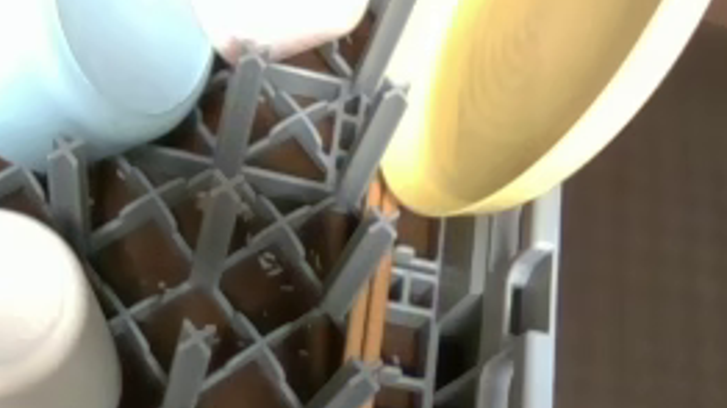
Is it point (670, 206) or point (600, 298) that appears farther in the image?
point (670, 206)

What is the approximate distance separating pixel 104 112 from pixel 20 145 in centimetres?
3.4

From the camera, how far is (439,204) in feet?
1.083

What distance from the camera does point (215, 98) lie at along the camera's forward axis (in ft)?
1.317

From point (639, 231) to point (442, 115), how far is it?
0.393 feet

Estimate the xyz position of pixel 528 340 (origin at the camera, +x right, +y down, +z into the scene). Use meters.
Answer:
(0.052, 0.044, 0.291)

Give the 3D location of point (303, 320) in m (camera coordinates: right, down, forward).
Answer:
(-0.024, 0.047, 0.359)

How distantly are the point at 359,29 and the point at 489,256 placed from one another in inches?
6.13

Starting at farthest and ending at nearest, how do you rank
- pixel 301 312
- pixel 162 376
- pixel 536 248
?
pixel 301 312 > pixel 162 376 > pixel 536 248

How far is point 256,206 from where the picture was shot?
1.243 feet

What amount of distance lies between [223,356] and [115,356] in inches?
2.18

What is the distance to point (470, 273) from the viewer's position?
349 millimetres

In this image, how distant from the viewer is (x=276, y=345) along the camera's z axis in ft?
1.182

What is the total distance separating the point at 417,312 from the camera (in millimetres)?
373

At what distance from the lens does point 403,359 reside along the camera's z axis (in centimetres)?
37.3

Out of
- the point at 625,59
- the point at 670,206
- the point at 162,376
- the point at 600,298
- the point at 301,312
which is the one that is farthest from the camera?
the point at 670,206

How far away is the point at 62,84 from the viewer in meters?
0.288

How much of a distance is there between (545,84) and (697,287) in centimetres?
15.5

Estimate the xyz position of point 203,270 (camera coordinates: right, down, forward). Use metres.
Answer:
(-0.064, 0.027, 0.353)

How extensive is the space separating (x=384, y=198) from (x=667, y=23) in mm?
152

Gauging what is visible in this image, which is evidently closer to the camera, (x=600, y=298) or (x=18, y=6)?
(x=18, y=6)

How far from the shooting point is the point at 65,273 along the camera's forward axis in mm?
249

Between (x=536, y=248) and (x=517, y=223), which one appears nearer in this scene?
(x=536, y=248)
